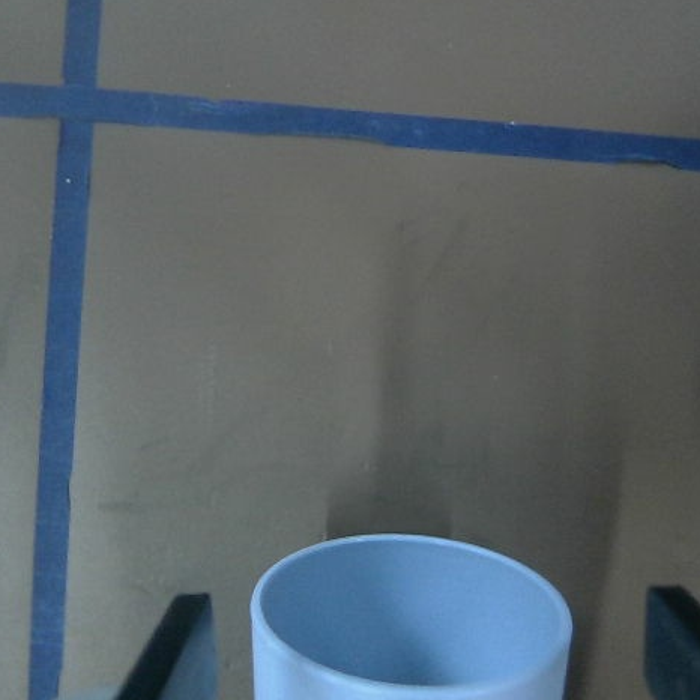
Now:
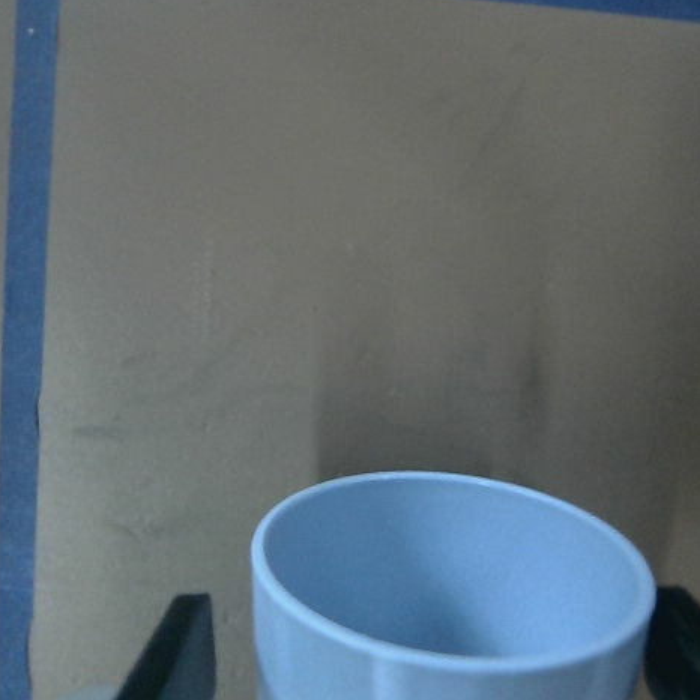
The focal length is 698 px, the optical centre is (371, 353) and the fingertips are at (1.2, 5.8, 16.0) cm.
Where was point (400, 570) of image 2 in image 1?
[376, 618]
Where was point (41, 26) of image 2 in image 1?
[76, 176]
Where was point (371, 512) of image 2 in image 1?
[352, 570]
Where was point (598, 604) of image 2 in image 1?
[530, 641]
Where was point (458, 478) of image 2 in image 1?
[421, 539]
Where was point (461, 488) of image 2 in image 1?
[424, 547]
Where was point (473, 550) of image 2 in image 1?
[436, 600]
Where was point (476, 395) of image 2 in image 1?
[437, 469]
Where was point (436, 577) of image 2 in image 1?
[406, 624]
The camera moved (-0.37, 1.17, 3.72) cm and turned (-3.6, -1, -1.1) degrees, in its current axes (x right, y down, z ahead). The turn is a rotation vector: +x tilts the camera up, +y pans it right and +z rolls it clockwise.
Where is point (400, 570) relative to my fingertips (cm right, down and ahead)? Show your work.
Same point in image 1: (376, 618)
Lens distortion: small
Without the rotation = (376, 618) rotated by (3.6, 1, 1.1) degrees = (383, 569)
Disparity in x = 383 - 400 = -17 px
Pixels from centre = 383 - 371 = 12 px
Depth = (focal length · move right - pixels from centre · move ahead) / disparity = (698 · (-0.37) - 12 · 3.72) / (-17) = (-258.26 - 44.64) / (-17) = -302.9 / (-17) = 17.8 cm
Right of the camera = (x - centre x) · depth / focal length = (400 - 371) · 17.8 / 698 = 0.7 cm
Down from the camera = (y - centre y) · depth / focal length = (570 - 353) · 17.8 / 698 = 5.5 cm
From the fingertips = (right, down, depth) - fingertips = (0.7, 5.5, 17.8) - (1.2, 5.8, 16.0) = (-0.5, -0.3, 1.8) cm
Would closing now pinch that exact spot? no
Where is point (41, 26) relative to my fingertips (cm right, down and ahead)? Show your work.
Same point in image 1: (76, 176)
Lens distortion: small
Without the rotation = (76, 176) rotated by (3.6, 1, 1.1) degrees = (89, 124)
Disparity in y = 124 - 26 = 98 px
Pixels from centre = 124 - 353 = -229 px
Depth = (focal length · move down - pixels from centre · move ahead) / disparity = (698 · 1.17 - (-229) · 3.72) / 98 = (816.66 - (-851.88)) / 98 = 1668.54 / 98 = 17.0 cm
Right of the camera = (x - centre x) · depth / focal length = (41 - 371) · 17.0 / 698 = -8.0 cm
Down from the camera = (y - centre y) · depth / focal length = (26 - 353) · 17.0 / 698 = -8.0 cm
From the fingertips = (right, down, depth) - fingertips = (-8.0, -8.0, 17.0) - (1.2, 5.8, 16.0) = (-9.2, -13.8, 1.0) cm
Would closing now pinch that exact spot? no
